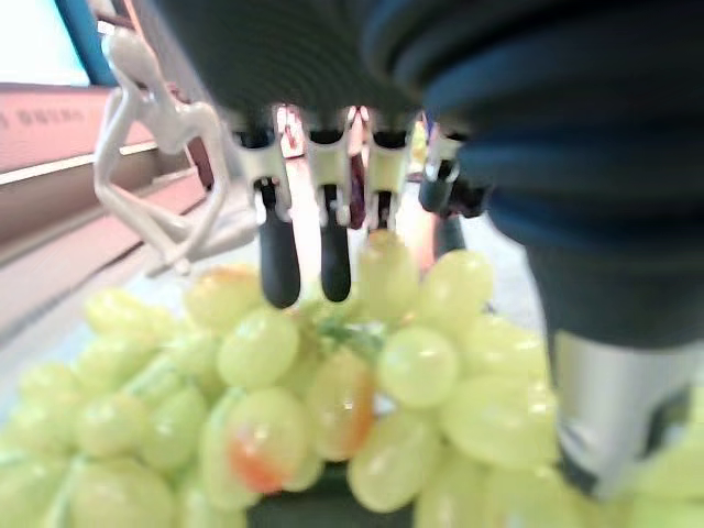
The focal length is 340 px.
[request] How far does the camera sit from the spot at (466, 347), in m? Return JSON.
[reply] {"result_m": 0.122}
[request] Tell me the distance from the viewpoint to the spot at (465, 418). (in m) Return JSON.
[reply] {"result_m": 0.110}
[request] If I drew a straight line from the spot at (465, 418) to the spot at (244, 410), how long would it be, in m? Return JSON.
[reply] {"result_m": 0.072}
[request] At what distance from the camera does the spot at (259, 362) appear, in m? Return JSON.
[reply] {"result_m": 0.120}
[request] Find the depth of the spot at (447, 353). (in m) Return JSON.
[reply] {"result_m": 0.115}
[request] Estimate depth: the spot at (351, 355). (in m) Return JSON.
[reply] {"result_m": 0.123}
